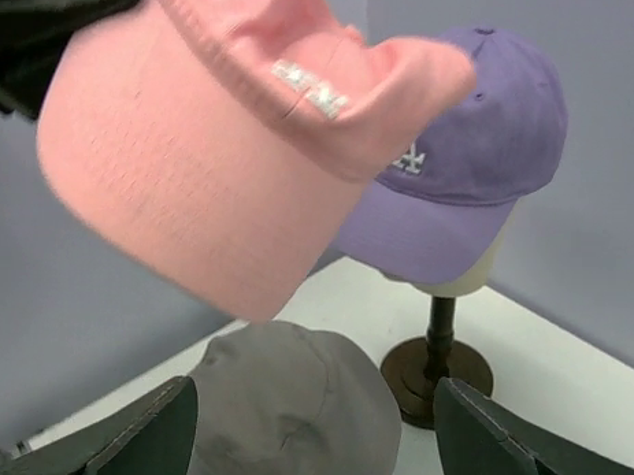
Q1. Could you check if the lilac brim is to the left or right of the grey hat in this image?
A1. Right.

Q2. To get to the pink cap at (218, 122), must the lilac brim move right or left in the picture?
A2. Left.

Q3. Along the horizontal axis of the image, is the grey hat left or right of the lilac cap at (432, 214)?
A3. Left.

Q4. Answer farther or closer: relative to the camera, which way must the lilac cap at (432, 214) move to reach the pink cap at (218, 122)?
A4. Closer.

Q5. Along the camera's depth axis, is the pink cap at (218, 122) closer or farther than the grey hat?
A5. Closer.

Q6. Which vertical direction in the frame gets the grey hat over to the pink cap at (218, 122)?
A6. Up.

